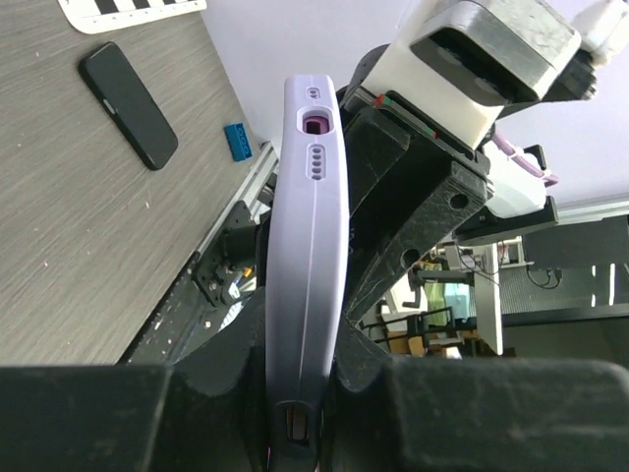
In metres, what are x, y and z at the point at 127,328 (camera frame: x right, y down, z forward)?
(-0.210, 0.104, 0.465)

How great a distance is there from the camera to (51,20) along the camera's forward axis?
1.428ft

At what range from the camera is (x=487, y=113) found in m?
0.179

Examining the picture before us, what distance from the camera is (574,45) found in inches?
5.35

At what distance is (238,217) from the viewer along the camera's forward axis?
70.9 cm

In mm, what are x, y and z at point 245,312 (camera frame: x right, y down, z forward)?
(-18, 20, 108)

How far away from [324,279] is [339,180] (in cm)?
2.0

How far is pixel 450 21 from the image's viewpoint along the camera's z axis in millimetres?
137

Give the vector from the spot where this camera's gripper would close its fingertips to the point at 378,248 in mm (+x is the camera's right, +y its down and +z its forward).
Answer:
(37, -13, 41)

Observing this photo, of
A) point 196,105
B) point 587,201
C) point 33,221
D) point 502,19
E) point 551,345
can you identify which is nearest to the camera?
point 502,19

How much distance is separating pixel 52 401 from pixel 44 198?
44.0 cm

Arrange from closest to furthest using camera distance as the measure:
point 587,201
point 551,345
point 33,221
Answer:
point 33,221 < point 587,201 < point 551,345

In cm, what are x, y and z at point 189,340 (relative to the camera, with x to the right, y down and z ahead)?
(-16.6, 13.9, 55.5)

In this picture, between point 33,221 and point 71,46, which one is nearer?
point 33,221

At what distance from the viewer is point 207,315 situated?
1.969 feet

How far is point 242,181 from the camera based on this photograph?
30.09 inches

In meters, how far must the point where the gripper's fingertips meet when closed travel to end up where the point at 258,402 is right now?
0.069

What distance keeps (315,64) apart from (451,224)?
0.667 metres

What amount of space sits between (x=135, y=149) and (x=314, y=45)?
0.400 m

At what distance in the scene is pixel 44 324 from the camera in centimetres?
37.6

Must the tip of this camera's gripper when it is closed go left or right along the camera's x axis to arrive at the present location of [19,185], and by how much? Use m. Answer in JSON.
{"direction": "left", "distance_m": 0.261}

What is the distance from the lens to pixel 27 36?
405 mm

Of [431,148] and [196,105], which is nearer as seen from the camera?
[431,148]

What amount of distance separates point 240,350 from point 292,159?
39 mm

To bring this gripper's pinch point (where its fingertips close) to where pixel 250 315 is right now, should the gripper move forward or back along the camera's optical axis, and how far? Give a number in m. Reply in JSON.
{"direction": "back", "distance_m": 0.043}

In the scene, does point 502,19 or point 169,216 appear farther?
point 169,216

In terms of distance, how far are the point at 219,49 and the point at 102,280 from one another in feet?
1.708
